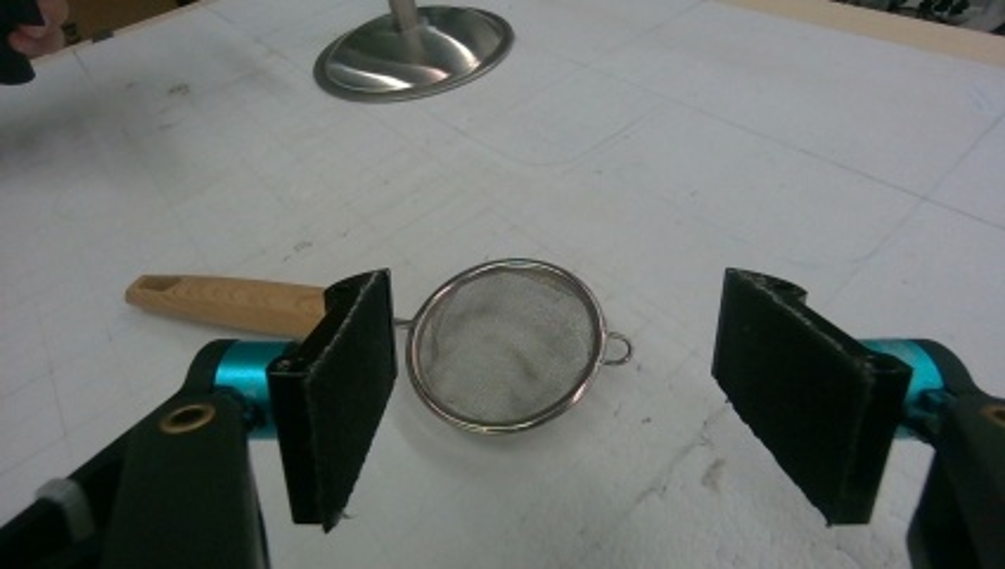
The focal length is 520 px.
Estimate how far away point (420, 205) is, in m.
0.256
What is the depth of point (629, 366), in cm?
18.1
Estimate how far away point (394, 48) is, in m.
0.368
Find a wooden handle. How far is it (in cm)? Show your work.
Pixel: (278, 309)
Endpoints: (222, 322), (227, 277)
Span in the image = √((227 - 222)² + (322 - 277)²) = 45 px
Physical span ≈ 1.8 cm
Distance from the camera = focal length · physical span / span in the image = 520 · 1.8 / 45 = 20.8 cm
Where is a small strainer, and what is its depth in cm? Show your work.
Pixel: (508, 333)
Endpoints: (429, 404), (584, 287)
Span in the image = √((584 - 429)² + (404 - 287)²) = 194 px
Physical span ≈ 6.9 cm
Distance from the camera = focal length · physical span / span in the image = 520 · 6.9 / 194 = 18.5 cm
